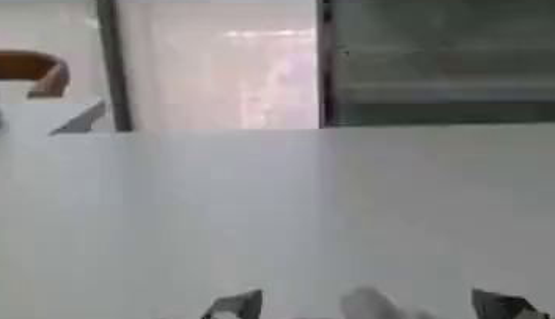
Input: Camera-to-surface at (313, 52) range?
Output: 1.77 m
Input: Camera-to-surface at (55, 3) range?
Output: 1.83 m
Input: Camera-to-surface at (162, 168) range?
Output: 0.53 m
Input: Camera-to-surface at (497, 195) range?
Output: 0.42 m
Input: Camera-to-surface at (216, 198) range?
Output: 0.45 m
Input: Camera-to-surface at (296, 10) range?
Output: 1.74 m
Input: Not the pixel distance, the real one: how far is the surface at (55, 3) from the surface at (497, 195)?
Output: 1.76 m
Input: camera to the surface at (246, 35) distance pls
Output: 1.78 m
